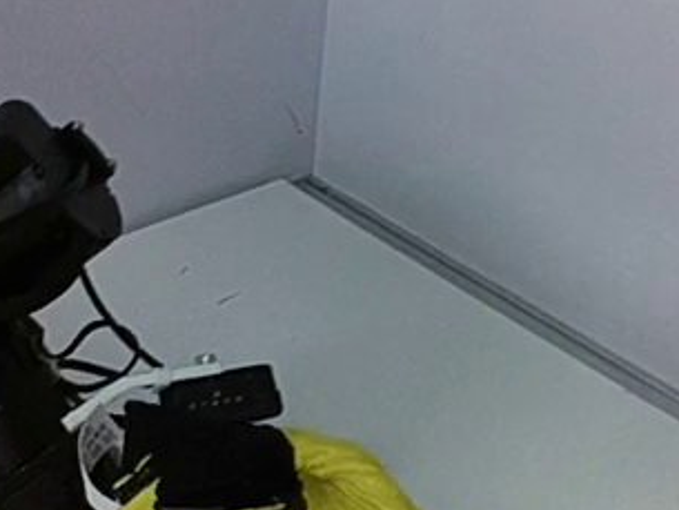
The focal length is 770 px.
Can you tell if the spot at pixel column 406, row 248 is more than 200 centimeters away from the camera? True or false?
false
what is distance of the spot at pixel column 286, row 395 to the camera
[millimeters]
601 millimeters
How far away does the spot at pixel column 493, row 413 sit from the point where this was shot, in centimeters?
59.6 centimeters
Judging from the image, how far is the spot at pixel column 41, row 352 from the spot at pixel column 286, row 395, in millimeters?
304 millimeters
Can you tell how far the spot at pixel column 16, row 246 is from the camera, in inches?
11.2 inches
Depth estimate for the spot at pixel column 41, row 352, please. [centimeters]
31.8 centimeters
